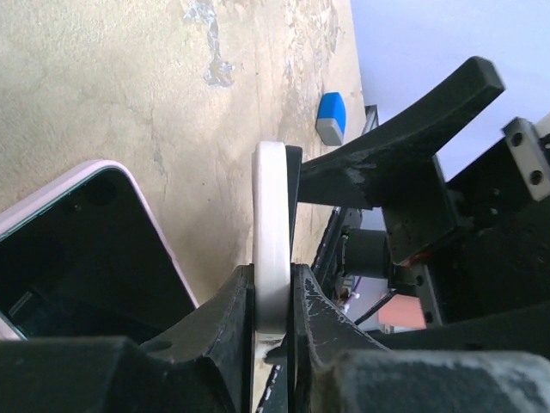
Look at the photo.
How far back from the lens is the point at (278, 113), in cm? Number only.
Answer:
33.1
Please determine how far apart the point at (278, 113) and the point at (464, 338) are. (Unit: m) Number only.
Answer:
0.252
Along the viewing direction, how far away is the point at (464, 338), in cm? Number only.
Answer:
12.4
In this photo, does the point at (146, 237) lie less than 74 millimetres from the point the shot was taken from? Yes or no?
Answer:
No
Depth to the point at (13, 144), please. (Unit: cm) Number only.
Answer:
13.9
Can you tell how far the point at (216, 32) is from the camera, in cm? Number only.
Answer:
24.4
